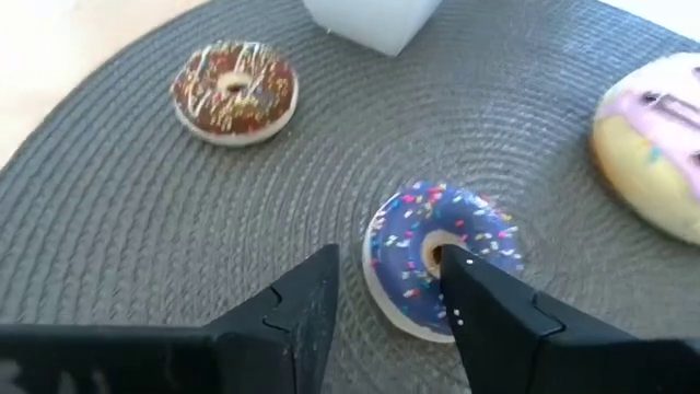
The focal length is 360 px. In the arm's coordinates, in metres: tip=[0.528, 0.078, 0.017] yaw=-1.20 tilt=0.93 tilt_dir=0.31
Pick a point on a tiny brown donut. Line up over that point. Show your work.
Tiny brown donut: pixel (236, 90)
Going straight down, the gripper lands at: (385, 263)
Offset right in the image ≈ -0.057 m
Offset up in the image ≈ 0.069 m
Image right, in the arm's axes = (cos(yaw), sin(yaw)) = (cos(-1.20), sin(-1.20)) = (0.362, -0.932)
Image up, in the arm's axes = (-sin(yaw), cos(yaw)) = (0.932, 0.362)
Move = offset right * image right + offset up * image up = -0.057 * (0.362, -0.932) + 0.069 * (0.932, 0.362) = (0.044, 0.078) m
Target = tip + move = (0.528, 0.078) + (0.044, 0.078) = (0.572, 0.156) m
Distance to move = sqrt(0.044^2 + 0.078^2) = 0.090 m
Lined up to begin with (within 0.02 m)? 0.090 >= 0.02, so no
